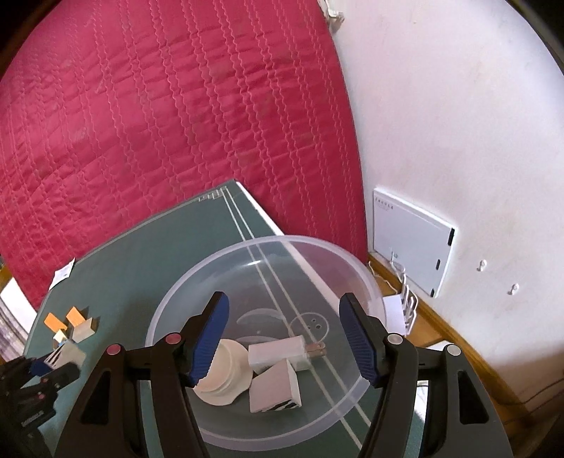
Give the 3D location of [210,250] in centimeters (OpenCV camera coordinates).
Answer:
(-11.9, 1.9, 34.5)

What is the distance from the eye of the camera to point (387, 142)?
0.652 meters

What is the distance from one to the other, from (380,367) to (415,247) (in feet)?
2.636

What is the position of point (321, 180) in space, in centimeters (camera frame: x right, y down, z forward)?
(14.6, -21.5, 78.2)

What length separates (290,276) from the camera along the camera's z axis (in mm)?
251

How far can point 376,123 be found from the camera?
653 mm

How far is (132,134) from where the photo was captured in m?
0.479

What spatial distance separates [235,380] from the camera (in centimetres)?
13.9

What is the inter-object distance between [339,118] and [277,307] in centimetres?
74.2

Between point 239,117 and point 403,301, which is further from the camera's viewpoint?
point 403,301

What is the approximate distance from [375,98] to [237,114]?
47.1cm

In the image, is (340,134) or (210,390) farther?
(340,134)

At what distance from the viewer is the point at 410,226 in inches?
27.86

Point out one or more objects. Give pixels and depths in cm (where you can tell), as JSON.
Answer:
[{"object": "charger", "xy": [278, 352], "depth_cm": 14.7}, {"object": "clear bowl", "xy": [197, 281]}]

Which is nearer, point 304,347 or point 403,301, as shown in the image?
point 304,347

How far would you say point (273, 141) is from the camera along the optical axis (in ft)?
2.164

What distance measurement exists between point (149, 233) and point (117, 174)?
255 millimetres

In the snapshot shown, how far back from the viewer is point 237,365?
0.479 feet
